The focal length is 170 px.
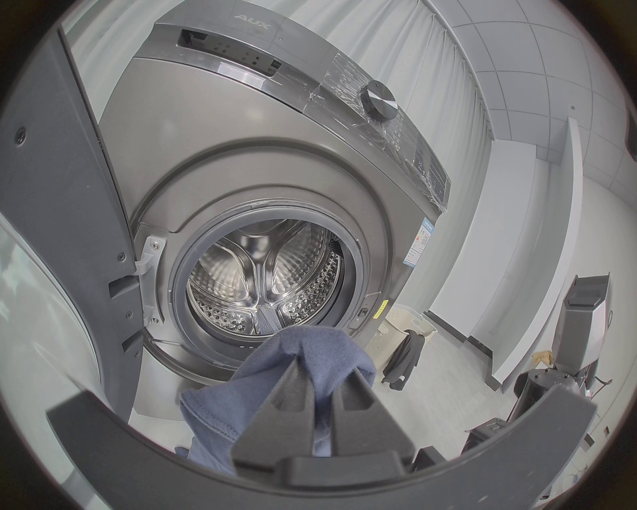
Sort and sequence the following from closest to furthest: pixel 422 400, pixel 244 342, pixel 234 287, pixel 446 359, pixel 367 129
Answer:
pixel 367 129
pixel 244 342
pixel 234 287
pixel 422 400
pixel 446 359

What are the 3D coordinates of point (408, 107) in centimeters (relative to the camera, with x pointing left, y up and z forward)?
(-55.3, 90.2, 77.8)

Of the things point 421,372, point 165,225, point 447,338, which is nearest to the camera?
point 165,225

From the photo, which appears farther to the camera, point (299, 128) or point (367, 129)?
point (367, 129)

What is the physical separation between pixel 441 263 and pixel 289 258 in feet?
6.160

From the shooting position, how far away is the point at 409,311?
94.3 centimetres

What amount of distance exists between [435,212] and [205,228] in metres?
0.431

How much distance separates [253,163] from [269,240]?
1.138 ft

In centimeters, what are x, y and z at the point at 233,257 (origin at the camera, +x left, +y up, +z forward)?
(25.4, -0.9, 48.2)

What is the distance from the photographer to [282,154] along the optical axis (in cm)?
17.8

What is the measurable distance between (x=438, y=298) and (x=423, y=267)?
0.814m

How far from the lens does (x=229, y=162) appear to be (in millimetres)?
157

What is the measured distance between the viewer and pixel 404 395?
685 mm

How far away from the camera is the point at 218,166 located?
0.504 feet

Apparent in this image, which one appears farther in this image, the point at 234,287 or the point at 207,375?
the point at 234,287

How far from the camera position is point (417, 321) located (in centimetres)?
88.1

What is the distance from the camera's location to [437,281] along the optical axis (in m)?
1.830

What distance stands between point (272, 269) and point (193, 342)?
34.9 cm

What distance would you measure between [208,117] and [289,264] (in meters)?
0.484

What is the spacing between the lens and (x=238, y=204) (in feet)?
0.585

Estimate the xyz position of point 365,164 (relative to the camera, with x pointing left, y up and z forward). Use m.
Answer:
(-0.065, 0.125, 0.217)

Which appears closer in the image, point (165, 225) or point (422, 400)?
point (165, 225)

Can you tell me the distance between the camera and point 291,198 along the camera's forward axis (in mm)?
204
